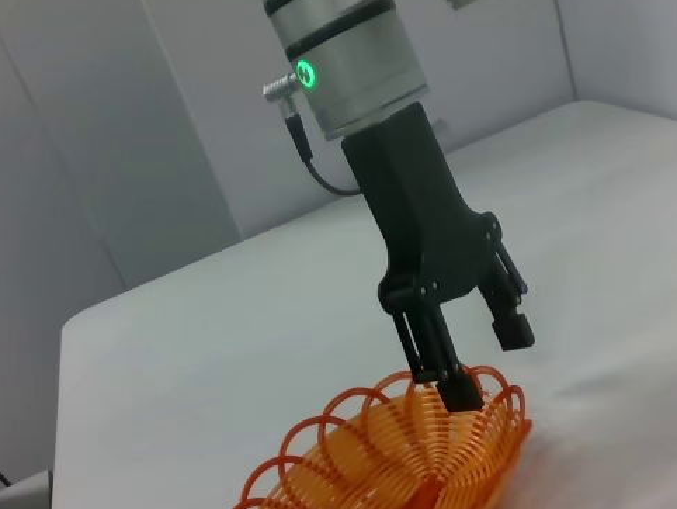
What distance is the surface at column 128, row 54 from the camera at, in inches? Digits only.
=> 46.6
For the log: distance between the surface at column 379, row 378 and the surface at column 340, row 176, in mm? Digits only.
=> 396
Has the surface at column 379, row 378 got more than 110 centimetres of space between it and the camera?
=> no
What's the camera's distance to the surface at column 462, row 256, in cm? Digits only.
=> 40.2
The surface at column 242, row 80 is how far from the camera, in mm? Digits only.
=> 857
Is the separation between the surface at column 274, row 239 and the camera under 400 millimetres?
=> no
